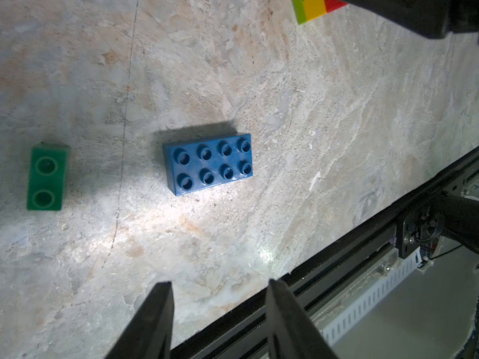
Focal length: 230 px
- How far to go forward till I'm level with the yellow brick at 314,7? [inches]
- 5.8 inches forward.
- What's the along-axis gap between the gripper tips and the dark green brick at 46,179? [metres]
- Roughly 0.040 metres ahead of the tips.
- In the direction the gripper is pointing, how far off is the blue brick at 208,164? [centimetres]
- Around 8.0 centimetres to go.
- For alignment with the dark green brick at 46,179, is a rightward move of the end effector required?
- nope
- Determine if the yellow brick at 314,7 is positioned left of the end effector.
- nope
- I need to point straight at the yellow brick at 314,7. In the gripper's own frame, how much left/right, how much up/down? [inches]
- The gripper should go 3.0 inches right and 4.3 inches up.
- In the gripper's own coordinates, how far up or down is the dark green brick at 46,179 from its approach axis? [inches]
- The gripper should go 1.1 inches up.
